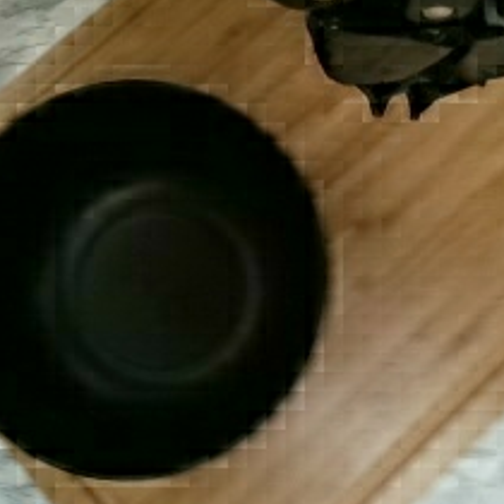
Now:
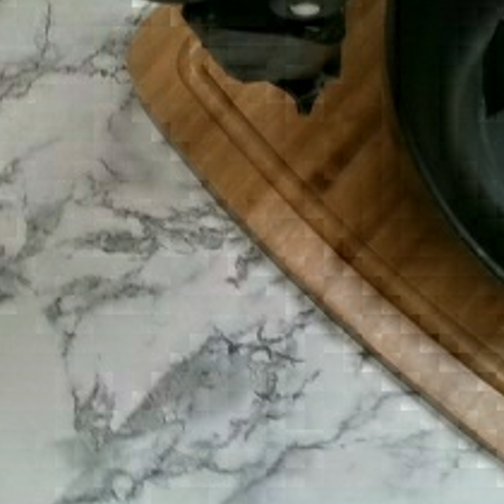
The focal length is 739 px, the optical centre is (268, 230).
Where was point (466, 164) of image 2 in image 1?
[68, 305]
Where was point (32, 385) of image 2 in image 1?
out of view
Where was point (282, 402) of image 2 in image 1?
out of view
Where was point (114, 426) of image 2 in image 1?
out of view
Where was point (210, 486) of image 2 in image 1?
out of view
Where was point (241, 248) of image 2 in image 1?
out of view
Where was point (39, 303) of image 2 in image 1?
out of view
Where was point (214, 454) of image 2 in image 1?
out of view
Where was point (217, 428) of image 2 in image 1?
out of view
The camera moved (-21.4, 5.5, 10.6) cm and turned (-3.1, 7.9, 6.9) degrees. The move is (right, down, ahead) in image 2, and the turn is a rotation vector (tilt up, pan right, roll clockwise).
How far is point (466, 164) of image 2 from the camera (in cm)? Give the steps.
Same point in image 1: (68, 305)
Lens distortion: small
Without the rotation = (68, 305) rotated by (3.1, -7.9, -6.9) degrees = (-36, 298)
Parallax in x = -36 - 466 = -502 px
Pixels from centre = -36 - 268 = -304 px
Depth = (focal length * move right - pixels from centre * move ahead) / parallax = (739 * (-21.4) - (-304) * 10.6) / (-502) = (-15814.6 - (-3222.4)) / (-502) = -12592.2 / (-502) = 25.1 cm
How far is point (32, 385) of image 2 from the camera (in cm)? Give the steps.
Same point in image 1: out of view, so can't triangulate
Depth by eye ~ 25.5 cm
